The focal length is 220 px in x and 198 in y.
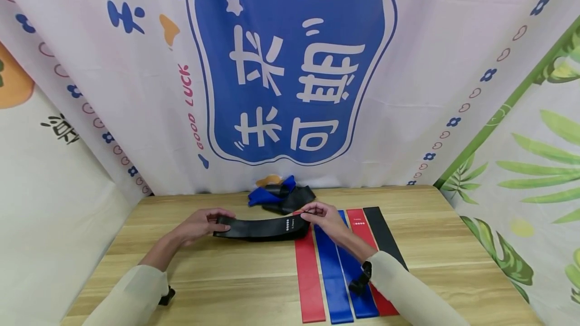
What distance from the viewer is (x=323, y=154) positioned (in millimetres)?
642

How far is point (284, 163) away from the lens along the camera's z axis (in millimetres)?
660

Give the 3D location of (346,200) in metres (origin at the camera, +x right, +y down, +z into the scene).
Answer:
(0.163, 0.134, 0.711)

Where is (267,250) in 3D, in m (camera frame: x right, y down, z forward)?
(-0.077, 0.254, 0.576)

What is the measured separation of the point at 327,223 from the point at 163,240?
13.92 inches

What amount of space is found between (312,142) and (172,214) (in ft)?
1.560

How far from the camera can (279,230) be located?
0.555m

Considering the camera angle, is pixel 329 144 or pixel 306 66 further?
pixel 329 144

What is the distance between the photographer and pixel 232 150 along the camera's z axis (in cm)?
59.3

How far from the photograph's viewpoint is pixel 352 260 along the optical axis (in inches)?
21.88

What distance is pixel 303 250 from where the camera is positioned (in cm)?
57.6

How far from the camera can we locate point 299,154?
627mm

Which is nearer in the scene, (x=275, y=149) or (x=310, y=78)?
(x=310, y=78)

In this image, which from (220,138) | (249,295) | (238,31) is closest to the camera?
(238,31)

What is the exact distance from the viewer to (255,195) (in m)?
0.687

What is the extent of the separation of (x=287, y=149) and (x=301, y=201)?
0.192 meters

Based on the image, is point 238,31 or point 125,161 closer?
point 238,31

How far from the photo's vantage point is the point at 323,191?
0.752 metres

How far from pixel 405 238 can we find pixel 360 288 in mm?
238

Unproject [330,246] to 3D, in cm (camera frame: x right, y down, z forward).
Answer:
(8.9, 24.6, 58.4)

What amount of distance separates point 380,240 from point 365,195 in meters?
0.178

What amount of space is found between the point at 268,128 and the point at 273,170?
15.8cm

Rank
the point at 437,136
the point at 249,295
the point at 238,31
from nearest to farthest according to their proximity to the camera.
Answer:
the point at 238,31 → the point at 249,295 → the point at 437,136
